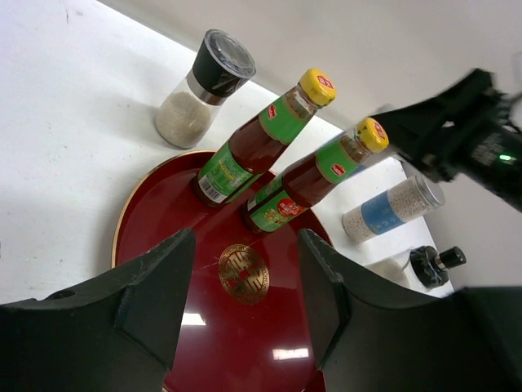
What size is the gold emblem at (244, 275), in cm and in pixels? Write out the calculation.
True size ~ 7.1 cm
Edges: (229, 245), (257, 302)
Size in the image = sqrt((257 - 229)**2 + (302 - 245)**2) = 64 px
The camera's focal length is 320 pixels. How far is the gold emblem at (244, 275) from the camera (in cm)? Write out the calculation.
Distance = focal length * true size / size in the image = 320 * 7.1 / 64 = 35.5 cm
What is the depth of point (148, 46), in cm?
45.0
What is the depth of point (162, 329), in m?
0.103
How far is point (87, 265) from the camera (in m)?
0.270
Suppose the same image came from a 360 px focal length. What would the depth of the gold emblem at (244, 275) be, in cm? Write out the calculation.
Distance = focal length * true size / size in the image = 360 * 7.1 / 64 = 39.9 cm
